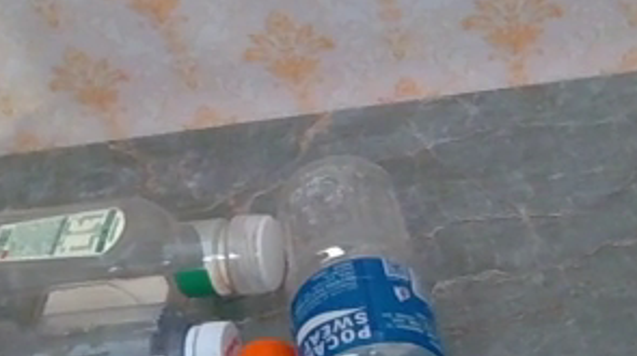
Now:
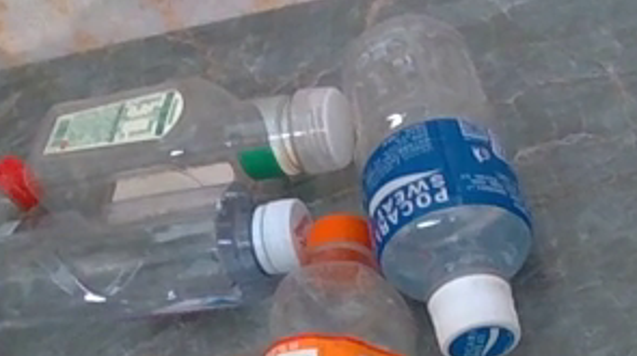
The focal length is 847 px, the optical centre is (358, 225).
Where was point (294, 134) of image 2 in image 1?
[229, 257]
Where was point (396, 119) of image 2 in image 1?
[325, 254]
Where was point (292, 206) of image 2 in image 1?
[224, 328]
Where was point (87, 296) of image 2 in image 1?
out of view
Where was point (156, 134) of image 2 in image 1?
[97, 251]
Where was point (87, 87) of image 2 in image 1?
[25, 189]
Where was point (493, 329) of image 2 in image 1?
out of view
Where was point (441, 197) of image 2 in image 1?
[364, 333]
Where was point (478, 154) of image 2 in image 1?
[399, 293]
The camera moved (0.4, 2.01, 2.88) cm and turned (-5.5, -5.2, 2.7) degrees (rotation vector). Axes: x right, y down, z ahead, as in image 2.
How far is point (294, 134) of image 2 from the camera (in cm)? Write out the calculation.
Same point in image 1: (229, 257)
Lens distortion: small
Corrected for the turn = (229, 257) rotated by (5.5, 5.2, -2.7) degrees = (306, 180)
Shift in y = 180 − 134 = 46 px
Pixels from centre = 180 − 225 = -45 px
Depth = (focal length × move down − pixels from centre × move ahead) ÷ shift = (847 × 2.01 − (-45) × 2.88) ÷ 46 = (1702.47 − (-129.6)) ÷ 46 = 1832.07 ÷ 46 = 39.8 cm
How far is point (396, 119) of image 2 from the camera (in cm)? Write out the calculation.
Same point in image 1: (325, 254)
Lens distortion: small
Corrected for the turn = (325, 254) rotated by (5.5, 5.2, -2.7) degrees = (401, 172)
Shift in y = 172 − 119 = 53 px
Pixels from centre = 172 − 225 = -53 px
Depth = (focal length × move down − pixels from centre × move ahead) ÷ shift = (847 × 2.01 − (-53) × 2.88) ÷ 53 = (1702.47 − (-152.64)) ÷ 53 = 1855.11 ÷ 53 = 35.0 cm
